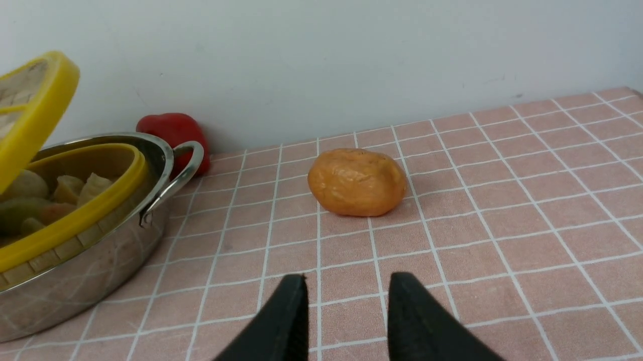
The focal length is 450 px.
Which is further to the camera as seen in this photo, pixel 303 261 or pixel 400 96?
pixel 400 96

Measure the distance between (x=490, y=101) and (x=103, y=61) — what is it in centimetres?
43.4

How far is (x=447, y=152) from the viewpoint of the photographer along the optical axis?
1.481 feet

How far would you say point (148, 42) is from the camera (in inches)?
19.02

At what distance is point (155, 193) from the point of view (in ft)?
1.116

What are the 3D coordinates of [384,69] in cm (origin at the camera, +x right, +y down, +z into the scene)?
(6.9, -12.8, 50.5)

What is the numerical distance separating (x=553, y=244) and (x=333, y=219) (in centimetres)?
16.6

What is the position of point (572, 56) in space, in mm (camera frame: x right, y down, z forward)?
(274, -140, 499)

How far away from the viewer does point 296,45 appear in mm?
487

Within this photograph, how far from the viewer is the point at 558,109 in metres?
0.490

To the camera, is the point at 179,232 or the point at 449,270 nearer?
the point at 449,270

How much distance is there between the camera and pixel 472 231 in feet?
1.133

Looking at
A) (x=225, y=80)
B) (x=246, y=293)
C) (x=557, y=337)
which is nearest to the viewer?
(x=557, y=337)

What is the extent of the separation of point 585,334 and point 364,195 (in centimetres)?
17.1

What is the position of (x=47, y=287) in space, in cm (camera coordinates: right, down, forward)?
(-17.4, 6.5, 28.9)

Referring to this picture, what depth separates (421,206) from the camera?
384 mm

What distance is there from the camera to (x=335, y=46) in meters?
0.488

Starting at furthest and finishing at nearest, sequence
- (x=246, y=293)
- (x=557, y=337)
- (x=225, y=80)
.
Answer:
(x=225, y=80), (x=246, y=293), (x=557, y=337)

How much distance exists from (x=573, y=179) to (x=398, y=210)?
0.482 feet

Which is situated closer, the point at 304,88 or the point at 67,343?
the point at 67,343

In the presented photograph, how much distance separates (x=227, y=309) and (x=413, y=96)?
329 millimetres

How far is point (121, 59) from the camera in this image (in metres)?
0.494

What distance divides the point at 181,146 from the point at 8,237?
15.6 cm
